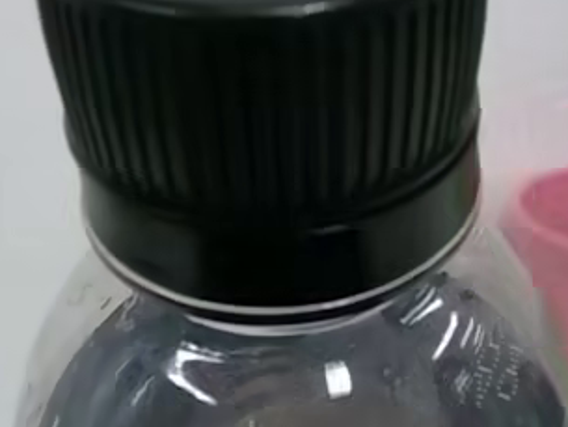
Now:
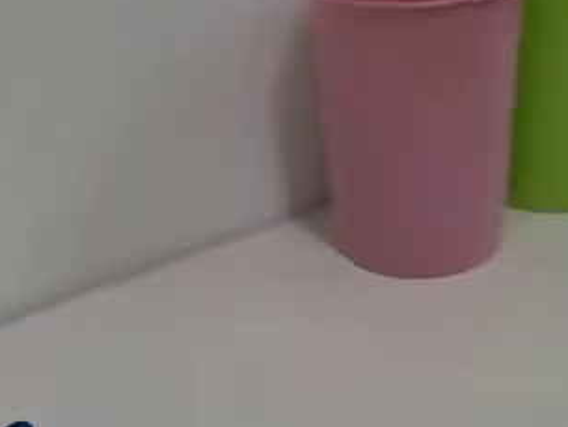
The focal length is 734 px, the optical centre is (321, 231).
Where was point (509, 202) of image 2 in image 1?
out of view
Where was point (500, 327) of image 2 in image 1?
out of view
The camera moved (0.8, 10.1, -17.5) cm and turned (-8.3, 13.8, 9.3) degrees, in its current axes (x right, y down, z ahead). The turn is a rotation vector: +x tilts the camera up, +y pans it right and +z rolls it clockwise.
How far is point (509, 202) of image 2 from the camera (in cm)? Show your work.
Match in image 1: out of view, so can't triangulate
Estimated depth ≈ 68.7 cm
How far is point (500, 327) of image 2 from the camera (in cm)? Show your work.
Match in image 1: out of view, so can't triangulate
Estimated depth ≈ 53.0 cm
